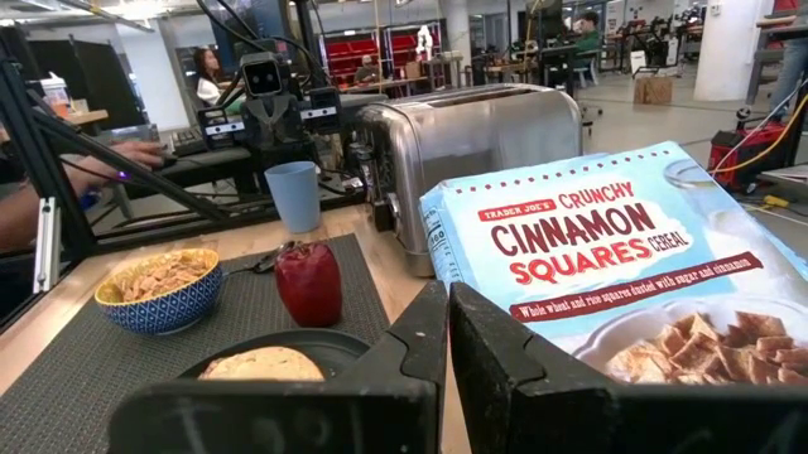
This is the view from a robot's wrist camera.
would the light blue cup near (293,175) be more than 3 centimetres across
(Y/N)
Y
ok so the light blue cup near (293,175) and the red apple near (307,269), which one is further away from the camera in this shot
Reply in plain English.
The farther one is the light blue cup.
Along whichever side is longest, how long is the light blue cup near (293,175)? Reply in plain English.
11.9 centimetres end to end.
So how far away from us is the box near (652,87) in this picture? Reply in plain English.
I'd say 460.9 centimetres.
